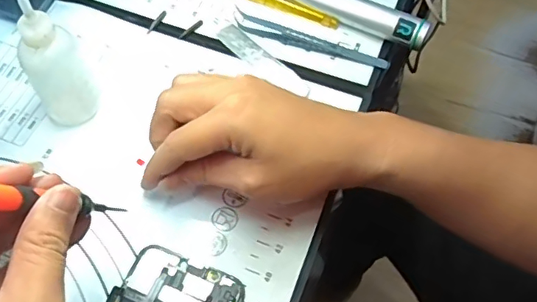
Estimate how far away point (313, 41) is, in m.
0.407
